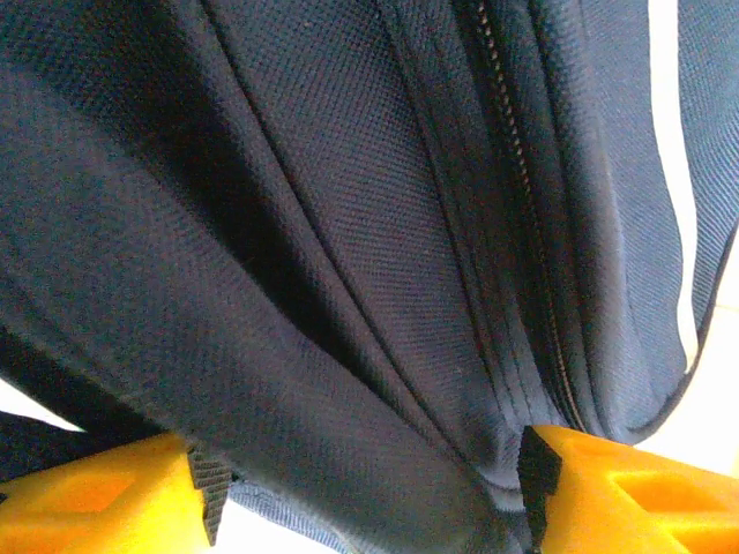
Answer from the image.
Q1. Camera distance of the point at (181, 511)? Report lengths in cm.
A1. 7.2 centimetres.

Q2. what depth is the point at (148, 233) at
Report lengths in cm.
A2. 6.4 centimetres.

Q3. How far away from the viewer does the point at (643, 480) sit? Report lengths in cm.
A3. 7.1 centimetres.

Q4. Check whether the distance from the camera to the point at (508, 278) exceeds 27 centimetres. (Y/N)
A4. N.

